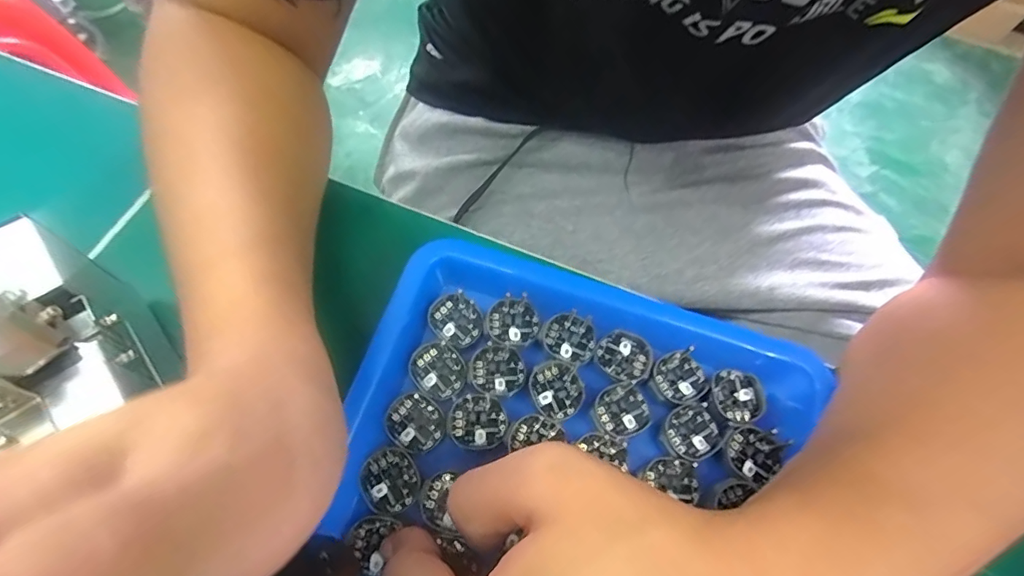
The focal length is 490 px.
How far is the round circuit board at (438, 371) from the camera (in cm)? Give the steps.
Edges: (438, 341), (438, 401)
Physical span ≈ 2.9 cm
Apparent span = 401 - 341 = 60 px
Distance = focal length * physical span / apparent span = 490 * 2.9 / 60 = 23.7 cm
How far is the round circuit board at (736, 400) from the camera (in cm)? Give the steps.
Edges: (708, 397), (764, 397)
Physical span ≈ 2.8 cm
Apparent span = 764 - 708 = 56 px
Distance = focal length * physical span / apparent span = 490 * 2.8 / 56 = 24.5 cm
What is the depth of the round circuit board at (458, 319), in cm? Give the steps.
Edges: (438, 298), (475, 342)
Physical span ≈ 2.9 cm
Apparent span = sqrt((475 - 438)^2 + (342 - 298)^2) = 57 px
Distance = focal length * physical span / apparent span = 490 * 2.9 / 57 = 24.9 cm
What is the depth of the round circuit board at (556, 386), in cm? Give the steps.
Edges: (557, 359), (557, 421)
Physical span ≈ 3.0 cm
Apparent span = 421 - 359 = 62 px
Distance = focal length * physical span / apparent span = 490 * 3.0 / 62 = 23.7 cm
